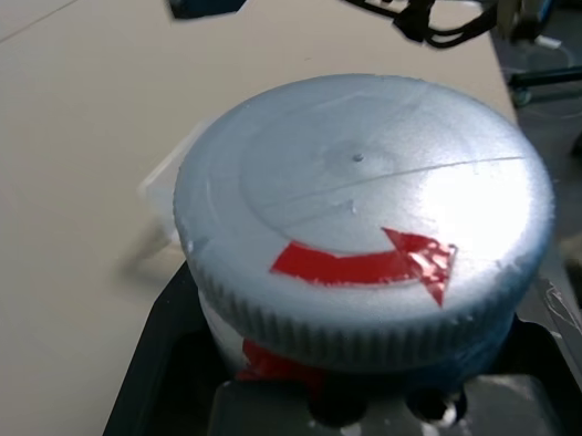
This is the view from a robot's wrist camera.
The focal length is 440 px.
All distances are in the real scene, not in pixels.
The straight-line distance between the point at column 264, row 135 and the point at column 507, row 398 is 6 cm.
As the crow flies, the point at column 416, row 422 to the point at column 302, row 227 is 3 cm.
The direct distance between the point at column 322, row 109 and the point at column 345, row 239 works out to 3 cm.
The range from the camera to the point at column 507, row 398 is 6 cm.
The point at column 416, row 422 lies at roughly 6 cm from the camera.
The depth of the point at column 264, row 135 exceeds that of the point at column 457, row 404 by 2 cm.
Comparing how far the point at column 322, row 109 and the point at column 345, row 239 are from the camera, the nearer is the point at column 345, row 239.
